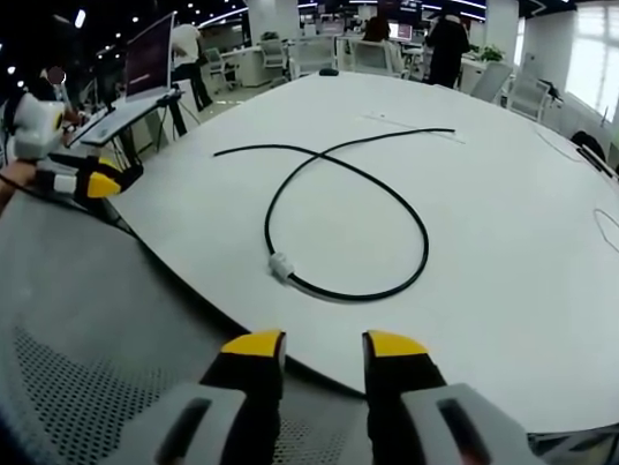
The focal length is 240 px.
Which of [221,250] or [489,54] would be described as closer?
[221,250]

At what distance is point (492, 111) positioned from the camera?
668mm

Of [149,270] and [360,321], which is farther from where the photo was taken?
[149,270]

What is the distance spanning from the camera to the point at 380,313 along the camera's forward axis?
23.7 cm

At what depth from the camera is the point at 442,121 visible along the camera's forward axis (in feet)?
1.83

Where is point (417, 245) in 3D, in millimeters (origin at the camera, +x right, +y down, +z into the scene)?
(138, 17, 290)

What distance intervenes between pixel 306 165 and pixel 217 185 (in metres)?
0.17

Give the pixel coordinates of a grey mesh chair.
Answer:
(63, 385)

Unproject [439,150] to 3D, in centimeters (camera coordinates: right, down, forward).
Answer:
(27.7, -17.6, 44.6)

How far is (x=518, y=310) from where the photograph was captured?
0.665 feet

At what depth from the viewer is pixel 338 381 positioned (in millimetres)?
194

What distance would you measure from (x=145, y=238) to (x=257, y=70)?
15.141 ft

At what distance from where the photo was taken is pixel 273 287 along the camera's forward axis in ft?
0.89

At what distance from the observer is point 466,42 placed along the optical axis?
1555 mm

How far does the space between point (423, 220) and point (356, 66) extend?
2.48 meters

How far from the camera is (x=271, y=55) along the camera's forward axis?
11.537 feet

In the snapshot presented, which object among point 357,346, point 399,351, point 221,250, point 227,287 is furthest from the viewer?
point 221,250

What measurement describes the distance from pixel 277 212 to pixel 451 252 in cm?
24.9
